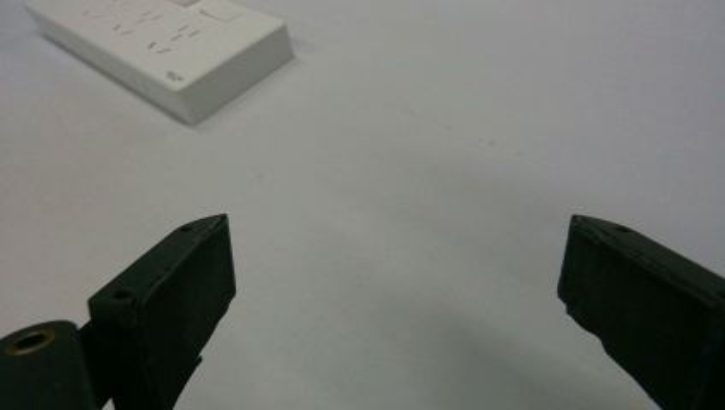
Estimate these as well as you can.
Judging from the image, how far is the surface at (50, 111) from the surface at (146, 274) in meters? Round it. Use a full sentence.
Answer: The 3D distance between the surface at (50, 111) and the surface at (146, 274) comes to 0.25 meters.
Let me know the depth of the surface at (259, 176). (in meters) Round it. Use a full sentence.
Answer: Relative to the camera, the surface at (259, 176) sits at a depth of 0.19 meters.
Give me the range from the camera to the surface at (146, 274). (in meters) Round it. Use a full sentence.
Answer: The surface at (146, 274) sits 0.07 meters from the camera.
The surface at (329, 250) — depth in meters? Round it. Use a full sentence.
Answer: The estimated depth of the surface at (329, 250) from the camera is 0.16 meters.
